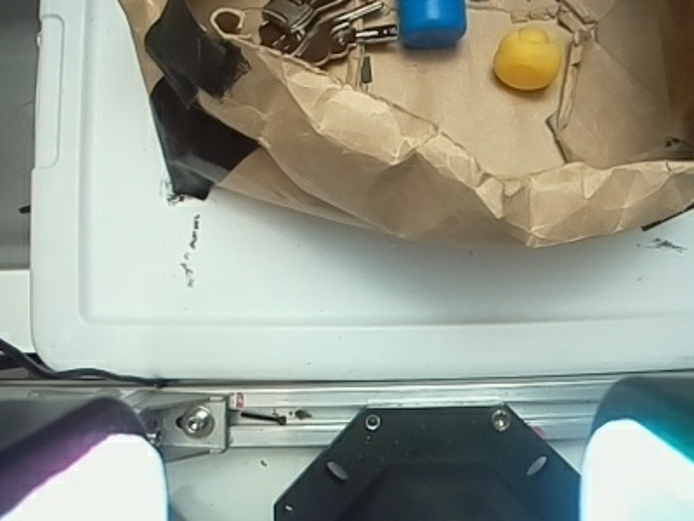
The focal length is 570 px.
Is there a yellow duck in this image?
yes
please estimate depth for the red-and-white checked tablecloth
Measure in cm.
no red-and-white checked tablecloth in this image
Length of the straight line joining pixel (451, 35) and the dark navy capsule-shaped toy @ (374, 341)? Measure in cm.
no dark navy capsule-shaped toy in this image
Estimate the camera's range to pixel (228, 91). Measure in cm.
19
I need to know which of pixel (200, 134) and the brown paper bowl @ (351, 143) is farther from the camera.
pixel (200, 134)
